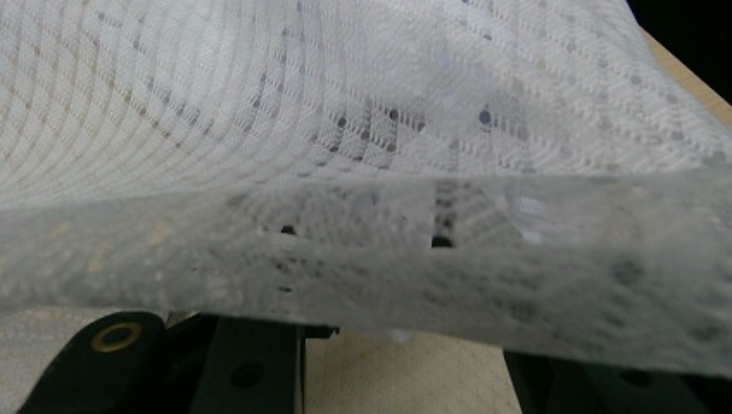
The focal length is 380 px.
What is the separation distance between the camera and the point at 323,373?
0.411ft

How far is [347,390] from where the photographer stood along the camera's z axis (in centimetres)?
12.4

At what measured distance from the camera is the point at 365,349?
13.3 centimetres

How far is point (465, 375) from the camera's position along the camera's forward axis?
0.134 metres

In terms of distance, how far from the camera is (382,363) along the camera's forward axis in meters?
0.131

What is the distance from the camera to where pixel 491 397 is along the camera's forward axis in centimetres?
13.1
